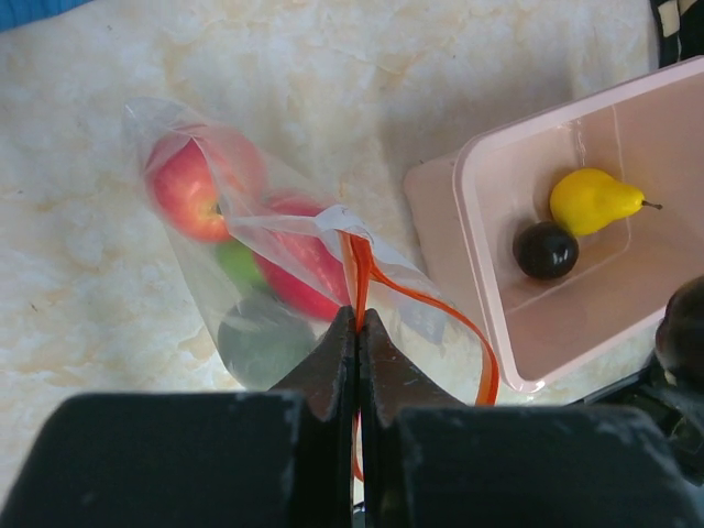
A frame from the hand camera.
Q: Determine whether pixel [89, 321] or pixel [371, 145] is closer to the camera.
A: pixel [89, 321]
Q: Is pixel [452, 208] less than 0.5 metres out from the lens?
A: yep
Q: Identify the one closer to the camera: pixel [644, 17] or pixel [286, 91].
A: pixel [286, 91]
